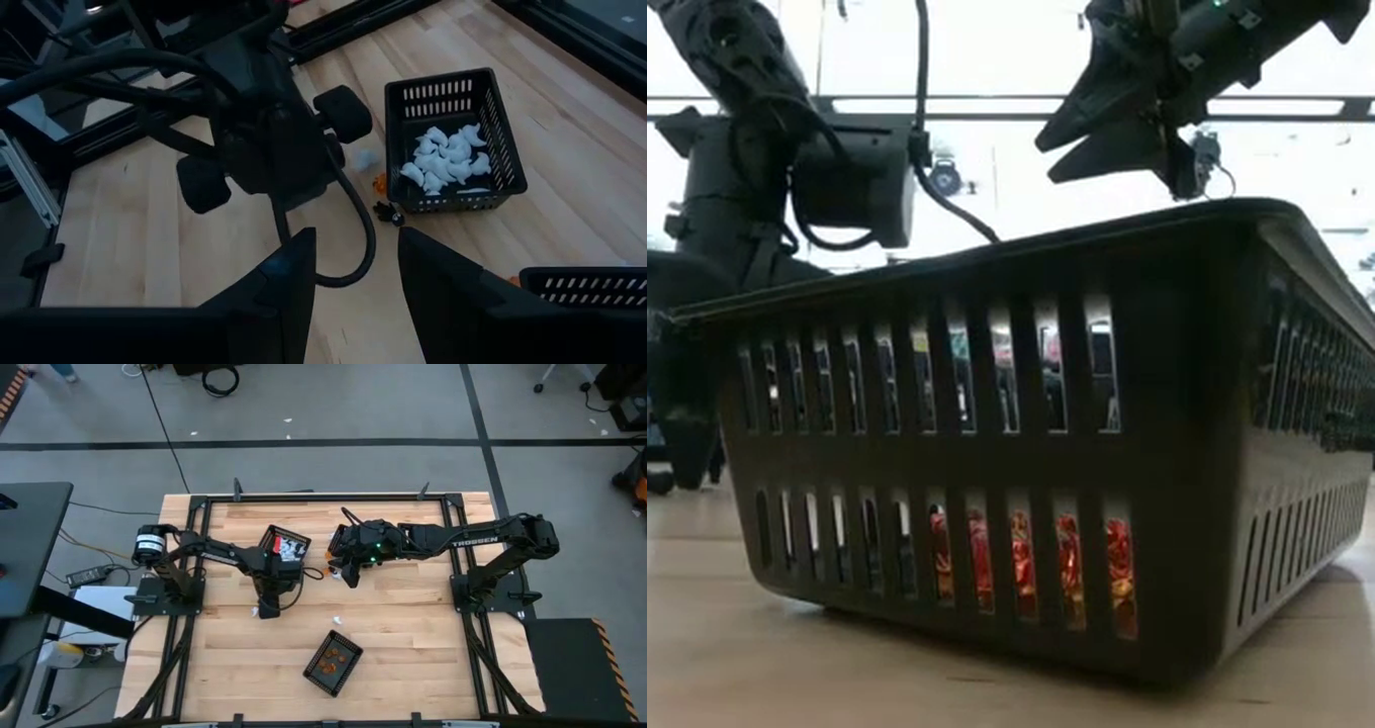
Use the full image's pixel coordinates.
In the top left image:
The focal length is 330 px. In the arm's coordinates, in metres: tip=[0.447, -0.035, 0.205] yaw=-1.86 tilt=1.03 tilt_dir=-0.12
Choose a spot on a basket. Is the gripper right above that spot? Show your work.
Basket: pixel (454, 143)
Going straight down, the gripper lands at: (409, 354)
Gap right in the picture ≈ 0.079 m
Gap up in the picture ≈ 0.196 m
Picture right, in the arm's axes = (cos(yaw), sin(yaw)) = (cos(-1.86), sin(-1.86)) = (-0.285, -0.958)
Picture up, in the arm's axes = (-sin(yaw), cos(yaw)) = (0.958, -0.285)
Move = gap right · picture right + gap up · picture up = 0.079 · (-0.285, -0.958) + 0.196 · (0.958, -0.285) = (0.165, -0.132) m
Target = tip + move = (0.447, -0.035) + (0.165, -0.132) = (0.612, -0.167) m
Distance to move = √(0.165² + (-0.132)²) = 0.211 m
Lined up (within 0.02 m)? 0.211 ≥ 0.02, so no
